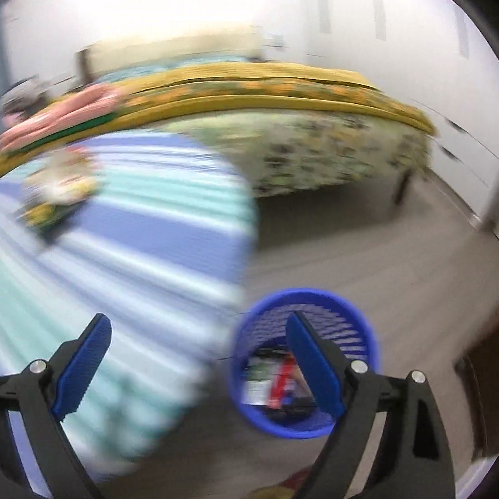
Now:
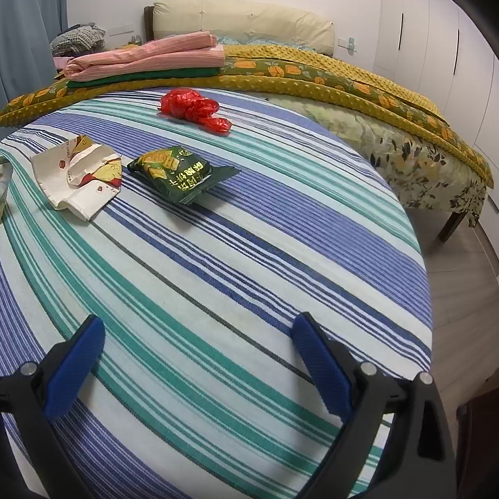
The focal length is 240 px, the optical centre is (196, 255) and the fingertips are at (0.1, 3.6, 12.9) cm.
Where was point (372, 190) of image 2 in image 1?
[197, 182]
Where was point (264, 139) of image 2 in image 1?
[120, 170]
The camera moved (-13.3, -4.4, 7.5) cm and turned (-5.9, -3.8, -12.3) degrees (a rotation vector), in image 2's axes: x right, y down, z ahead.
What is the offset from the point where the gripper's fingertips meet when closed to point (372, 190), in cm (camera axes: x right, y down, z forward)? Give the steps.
Match in image 1: (197, 182)
Lens distortion: too large to triangulate
Depth by eye ≈ 18.5 cm
Right of the camera ≈ 17.6 cm
Down from the camera ≈ -6.5 cm
From the fingertips = (right, down, depth) - fingertips = (17.6, -6.5, 18.5) - (0.1, 3.6, 12.9) = (17.5, -10.1, 5.6) cm
Between the fingers? no
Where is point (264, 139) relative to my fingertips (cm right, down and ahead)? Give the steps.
Match in image 1: (120, 170)
Lens distortion: too large to triangulate
Depth by eye ≈ 23.6 cm
Right of the camera ≈ 7.6 cm
Down from the camera ≈ -12.8 cm
From the fingertips = (right, down, depth) - fingertips = (7.6, -12.8, 23.6) - (0.1, 3.6, 12.9) = (7.5, -16.4, 10.7) cm
Between the fingers? no
